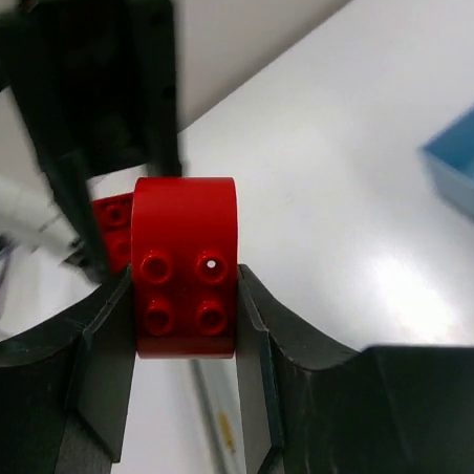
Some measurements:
Question: Does the width of the lego at pixel (184, 221) exceed 5 cm? Answer yes or no.
Answer: no

Question: Length of the lego at pixel (184, 221) (longest side) in centimetres? Digits only.
Answer: 5.6

